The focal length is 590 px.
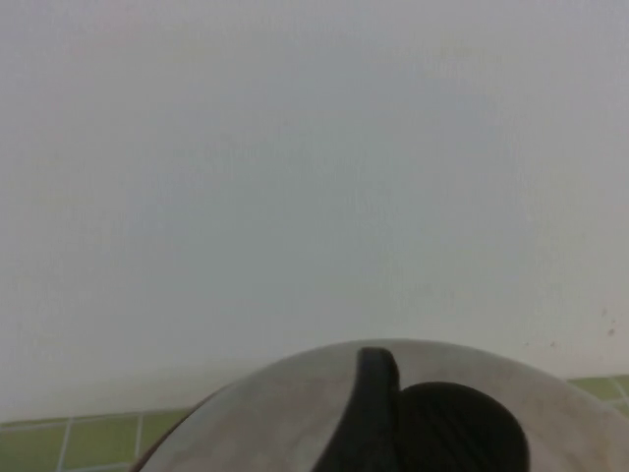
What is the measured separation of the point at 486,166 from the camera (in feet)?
1.286

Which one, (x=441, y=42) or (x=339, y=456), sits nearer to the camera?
(x=339, y=456)

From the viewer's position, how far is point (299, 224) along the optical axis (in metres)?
0.404

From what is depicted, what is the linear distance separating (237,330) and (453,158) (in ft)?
0.645

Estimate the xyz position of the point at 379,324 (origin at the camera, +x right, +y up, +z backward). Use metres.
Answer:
(0.052, -0.061, -0.449)

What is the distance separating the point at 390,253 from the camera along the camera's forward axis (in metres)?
0.421

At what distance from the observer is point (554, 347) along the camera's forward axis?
47.6cm

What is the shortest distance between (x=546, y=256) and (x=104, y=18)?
33.0cm

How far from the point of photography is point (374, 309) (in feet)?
1.451

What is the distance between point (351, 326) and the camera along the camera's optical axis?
0.447 m

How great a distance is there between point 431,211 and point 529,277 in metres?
0.095

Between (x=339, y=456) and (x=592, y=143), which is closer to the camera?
(x=339, y=456)

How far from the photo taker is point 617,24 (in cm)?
35.8

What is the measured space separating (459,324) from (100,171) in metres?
0.280

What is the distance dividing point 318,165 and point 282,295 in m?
0.102

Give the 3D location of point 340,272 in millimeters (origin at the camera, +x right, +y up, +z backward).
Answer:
(21, -21, -425)

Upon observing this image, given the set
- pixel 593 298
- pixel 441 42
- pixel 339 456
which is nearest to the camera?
pixel 339 456

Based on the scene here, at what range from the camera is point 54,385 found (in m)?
0.449

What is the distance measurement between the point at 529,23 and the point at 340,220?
0.546ft

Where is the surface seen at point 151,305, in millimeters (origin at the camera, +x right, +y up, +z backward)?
(-113, -43, -421)

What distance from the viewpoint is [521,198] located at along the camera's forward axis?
16.03 inches

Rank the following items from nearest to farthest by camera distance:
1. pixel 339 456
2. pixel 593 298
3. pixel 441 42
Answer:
pixel 339 456 < pixel 441 42 < pixel 593 298

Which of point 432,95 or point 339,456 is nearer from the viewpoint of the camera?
point 339,456
